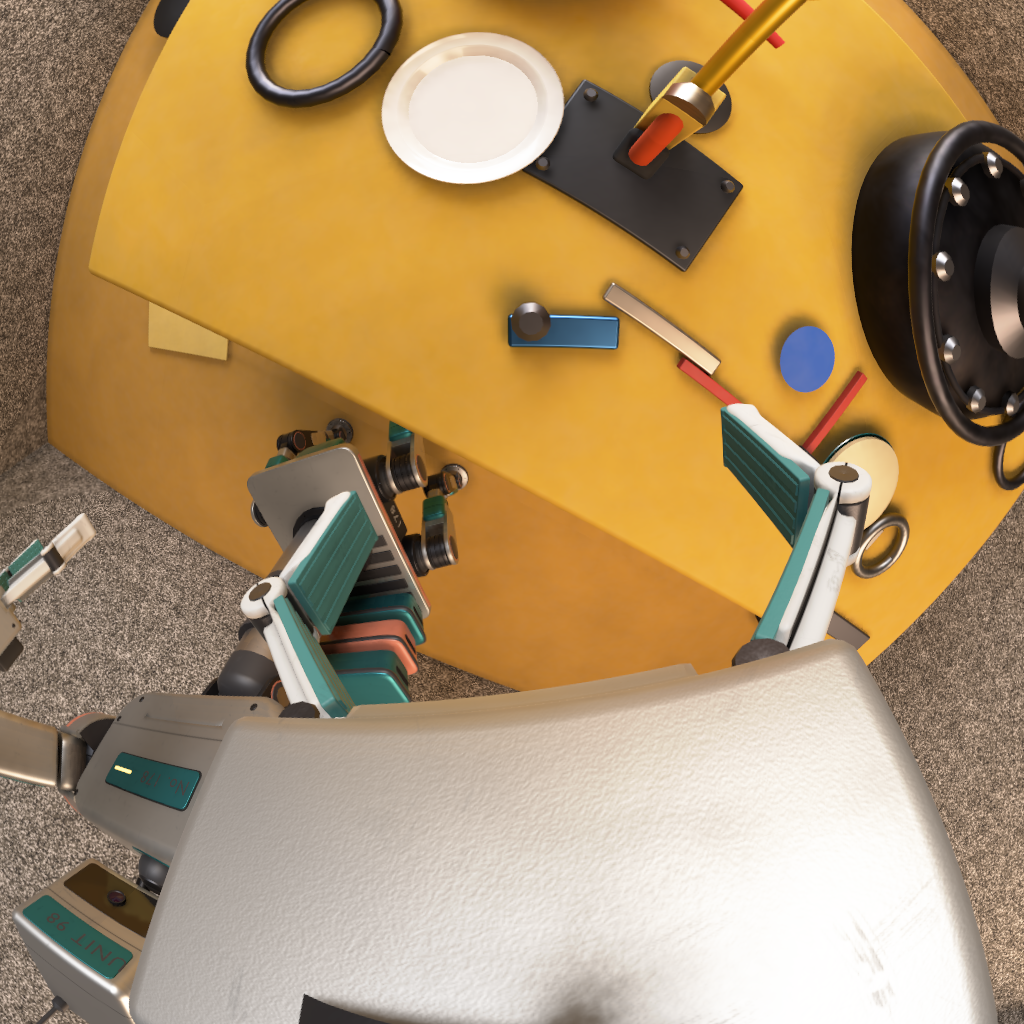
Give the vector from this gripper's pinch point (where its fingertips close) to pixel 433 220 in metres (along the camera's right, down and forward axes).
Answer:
(-0.099, -0.316, 0.267)

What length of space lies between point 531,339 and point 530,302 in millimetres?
41

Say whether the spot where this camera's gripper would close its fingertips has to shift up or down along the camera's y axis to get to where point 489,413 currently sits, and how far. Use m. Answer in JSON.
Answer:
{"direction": "up", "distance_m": 0.110}

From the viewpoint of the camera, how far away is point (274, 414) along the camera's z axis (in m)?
1.406

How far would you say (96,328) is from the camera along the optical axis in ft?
3.910

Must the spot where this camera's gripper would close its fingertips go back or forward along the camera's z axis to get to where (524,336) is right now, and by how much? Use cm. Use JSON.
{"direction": "forward", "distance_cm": 29.6}

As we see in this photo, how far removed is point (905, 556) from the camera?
2.163ft

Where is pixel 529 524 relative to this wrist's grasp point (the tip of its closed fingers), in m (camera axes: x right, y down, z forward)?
(0.052, 0.058, 1.432)

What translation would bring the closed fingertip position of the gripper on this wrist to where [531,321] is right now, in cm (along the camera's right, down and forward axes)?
(1.1, -18.8, 28.3)

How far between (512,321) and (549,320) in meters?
0.040

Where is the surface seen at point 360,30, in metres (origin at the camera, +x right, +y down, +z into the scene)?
(-0.178, -0.567, 0.296)

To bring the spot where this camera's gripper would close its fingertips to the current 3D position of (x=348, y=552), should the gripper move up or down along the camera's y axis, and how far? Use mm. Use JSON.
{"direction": "down", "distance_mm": 29}

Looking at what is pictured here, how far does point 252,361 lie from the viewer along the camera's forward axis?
1300 mm

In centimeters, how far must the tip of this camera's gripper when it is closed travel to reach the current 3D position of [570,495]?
45.5

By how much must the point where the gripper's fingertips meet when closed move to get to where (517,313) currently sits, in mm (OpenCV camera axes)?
(-4, -198, 283)

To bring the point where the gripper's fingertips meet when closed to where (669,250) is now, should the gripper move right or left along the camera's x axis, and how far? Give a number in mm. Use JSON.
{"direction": "right", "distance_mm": 168}

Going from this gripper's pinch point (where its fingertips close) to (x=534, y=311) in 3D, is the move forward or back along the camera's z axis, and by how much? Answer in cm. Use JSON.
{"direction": "forward", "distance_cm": 27.7}

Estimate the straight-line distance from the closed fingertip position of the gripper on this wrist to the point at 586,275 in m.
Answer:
0.399

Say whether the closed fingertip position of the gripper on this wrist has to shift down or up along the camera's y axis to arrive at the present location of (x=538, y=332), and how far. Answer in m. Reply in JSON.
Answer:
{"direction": "up", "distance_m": 0.178}

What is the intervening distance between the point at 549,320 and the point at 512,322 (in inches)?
1.57
